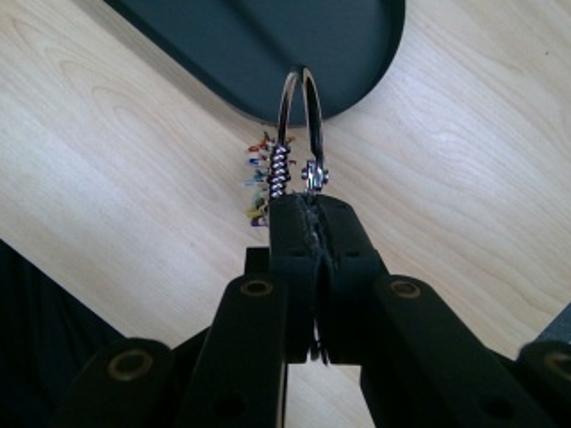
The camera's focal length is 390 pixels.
the spot at pixel 302,398 z-depth: 324 millimetres
estimated depth of the spot at pixel 468,195: 308 millimetres
the spot at pixel 400,222 / the spot at pixel 468,195 distance: 57 millimetres
